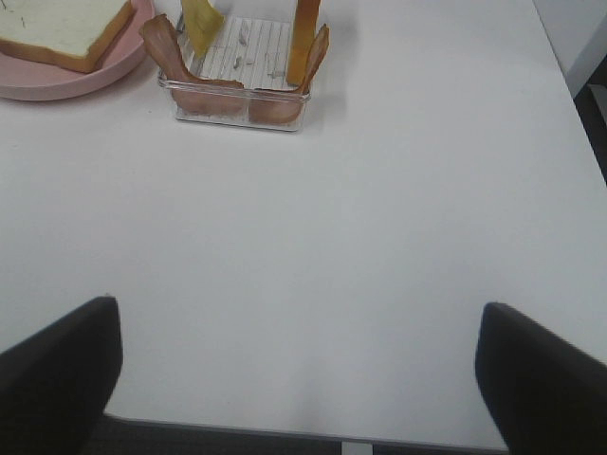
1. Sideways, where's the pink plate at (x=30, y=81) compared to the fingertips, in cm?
Left 24.8 cm
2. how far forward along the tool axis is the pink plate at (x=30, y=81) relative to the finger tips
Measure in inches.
About 14.4 in
